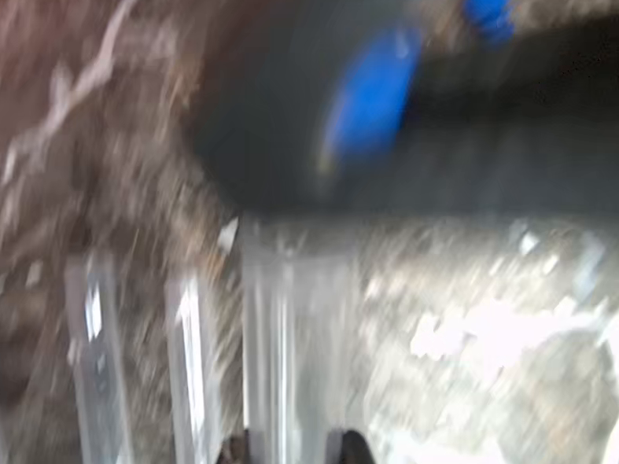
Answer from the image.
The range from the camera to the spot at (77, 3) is 0.19 m.
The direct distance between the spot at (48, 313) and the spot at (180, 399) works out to 0.05 m.
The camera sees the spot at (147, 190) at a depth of 0.19 m.
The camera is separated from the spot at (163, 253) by 0.19 m.
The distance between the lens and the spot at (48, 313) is 0.19 m.
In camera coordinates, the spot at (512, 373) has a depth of 0.20 m.
